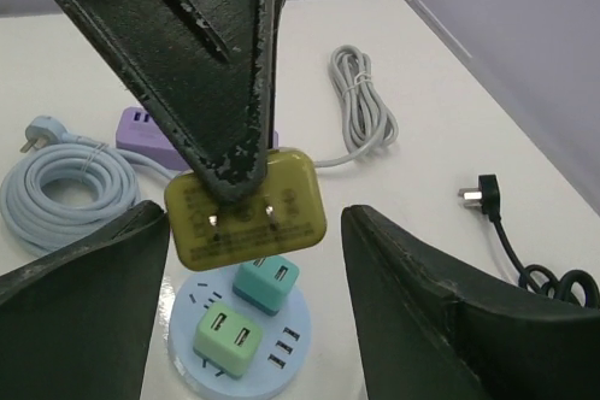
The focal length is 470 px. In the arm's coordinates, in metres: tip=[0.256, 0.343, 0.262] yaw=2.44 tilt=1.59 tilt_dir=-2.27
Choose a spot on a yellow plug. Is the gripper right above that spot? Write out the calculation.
Yellow plug: pixel (282, 219)
Where the gripper would land: (254, 214)
Offset right in the picture ≈ 0.004 m
Offset up in the picture ≈ -0.016 m
Picture right, in the arm's axes = (cos(yaw), sin(yaw)) = (cos(2.44), sin(2.44)) = (-0.764, 0.645)
Picture up, in the arm's axes = (-sin(yaw), cos(yaw)) = (-0.645, -0.764)
Move = offset right × picture right + offset up × picture up = 0.004 × (-0.764, 0.645) + (-0.016) × (-0.645, -0.764) = (0.007, 0.015) m
Target = tip + move = (0.256, 0.343) + (0.007, 0.015) = (0.263, 0.358) m
Distance to move = √(0.007² + 0.015²) = 0.017 m
Lined up (within 0.02 m)? 0.017 < 0.02, so yes
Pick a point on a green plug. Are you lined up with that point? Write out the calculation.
Green plug: pixel (229, 339)
Where the gripper would land: (254, 214)
Offset right in the picture ≈ 0.014 m (measured in the arm's xy plane; from this camera angle, the point appears left of the landing spot)
Offset up in the picture ≈ 0.025 m (measured in the arm's xy plane; from this camera angle, the point appears below the landing spot)
Picture right, in the arm's axes = (cos(yaw), sin(yaw)) = (cos(2.44), sin(2.44)) = (-0.764, 0.645)
Picture up, in the arm's axes = (-sin(yaw), cos(yaw)) = (-0.645, -0.764)
Move = offset right × picture right + offset up × picture up = 0.014 × (-0.764, 0.645) + 0.025 × (-0.645, -0.764) = (-0.027, -0.010) m
Target = tip + move = (0.256, 0.343) + (-0.027, -0.010) = (0.229, 0.333) m
Distance to move = √((-0.027)² + (-0.010)²) = 0.029 m
Lined up (within 0.02 m)? 0.029 ≥ 0.02, so no
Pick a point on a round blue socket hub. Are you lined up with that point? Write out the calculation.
Round blue socket hub: pixel (280, 357)
Where the gripper would land: (254, 214)
Offset right in the picture ≈ 0.057 m
Offset up in the picture ≈ 0.031 m (measured in the arm's xy plane; from this camera angle, the point appears below the landing spot)
Picture right, in the arm's axes = (cos(yaw), sin(yaw)) = (cos(2.44), sin(2.44)) = (-0.764, 0.645)
Picture up, in the arm's axes = (-sin(yaw), cos(yaw)) = (-0.645, -0.764)
Move = offset right × picture right + offset up × picture up = 0.057 × (-0.764, 0.645) + 0.031 × (-0.645, -0.764) = (-0.064, 0.013) m
Target = tip + move = (0.256, 0.343) + (-0.064, 0.013) = (0.192, 0.356) m
Distance to move = √((-0.064)² + 0.013²) = 0.065 m
Lined up (within 0.02 m)? 0.065 ≥ 0.02, so no
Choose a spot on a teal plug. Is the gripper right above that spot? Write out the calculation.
Teal plug: pixel (263, 282)
Where the gripper would land: (254, 214)
Offset right in the picture ≈ 0.037 m
Offset up in the picture ≈ 0.068 m (measured in the arm's xy plane; from this camera angle, the point appears below the landing spot)
Picture right, in the arm's axes = (cos(yaw), sin(yaw)) = (cos(2.44), sin(2.44)) = (-0.764, 0.645)
Picture up, in the arm's axes = (-sin(yaw), cos(yaw)) = (-0.645, -0.764)
Move = offset right × picture right + offset up × picture up = 0.037 × (-0.764, 0.645) + 0.068 × (-0.645, -0.764) = (-0.072, -0.028) m
Target = tip + move = (0.256, 0.343) + (-0.072, -0.028) = (0.184, 0.315) m
Distance to move = √((-0.072)² + (-0.028)²) = 0.077 m
Lined up (within 0.02 m)? 0.077 ≥ 0.02, so no
